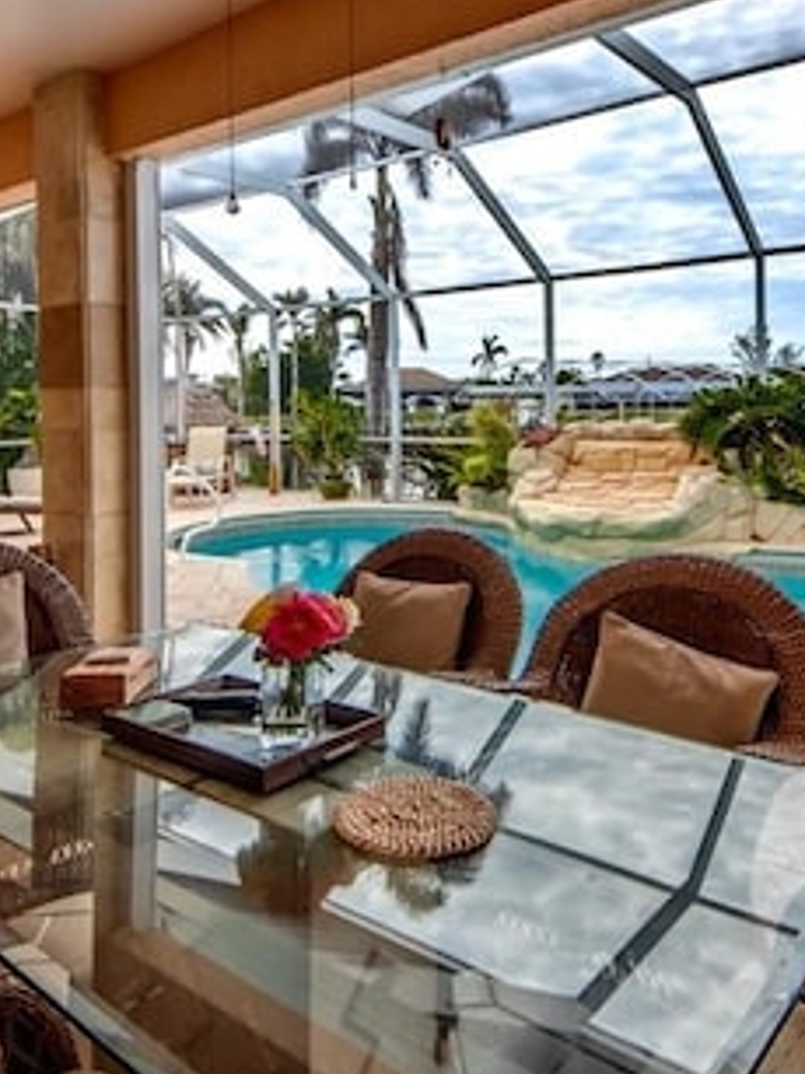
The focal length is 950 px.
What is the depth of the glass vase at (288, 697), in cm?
186.1
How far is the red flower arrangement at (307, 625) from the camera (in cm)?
173.3
